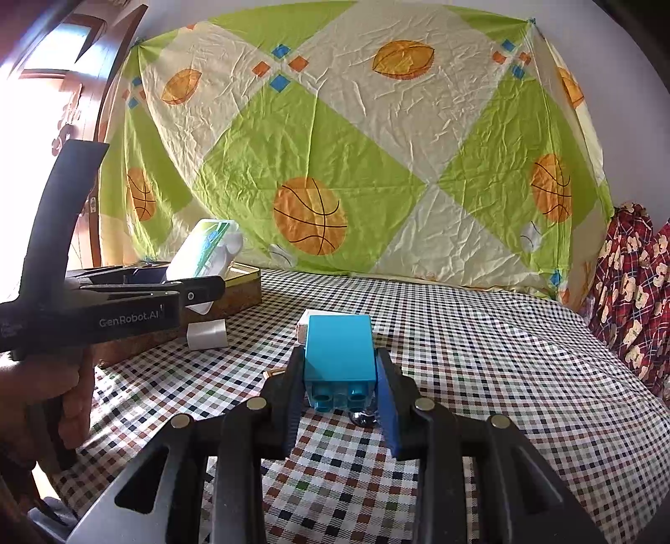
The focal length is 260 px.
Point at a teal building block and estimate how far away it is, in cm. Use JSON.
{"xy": [339, 352], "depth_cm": 11.2}
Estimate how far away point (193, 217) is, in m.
0.56
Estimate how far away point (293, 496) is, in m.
0.11
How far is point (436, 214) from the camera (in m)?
0.46
